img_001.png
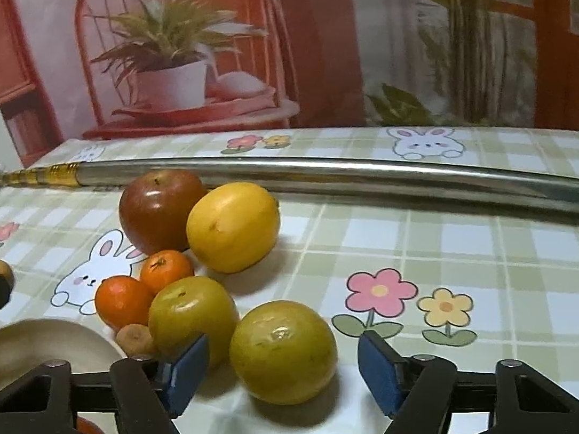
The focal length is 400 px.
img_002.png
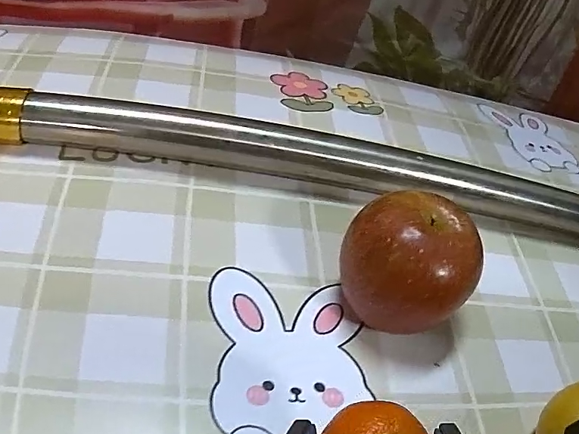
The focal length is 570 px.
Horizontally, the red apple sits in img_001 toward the left.
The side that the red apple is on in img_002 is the right.
